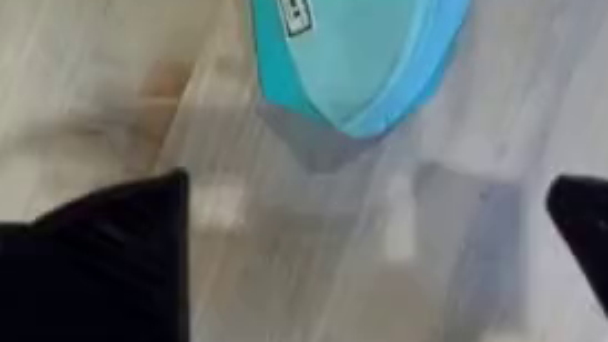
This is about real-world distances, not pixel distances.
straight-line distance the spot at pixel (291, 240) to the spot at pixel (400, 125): 7.0 cm.
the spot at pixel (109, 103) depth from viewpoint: 35.2 cm.
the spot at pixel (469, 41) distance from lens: 36.8 cm.
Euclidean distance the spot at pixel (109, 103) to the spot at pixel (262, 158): 7.3 cm.
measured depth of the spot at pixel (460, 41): 36.8 cm.
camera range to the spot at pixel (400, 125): 36.5 cm.
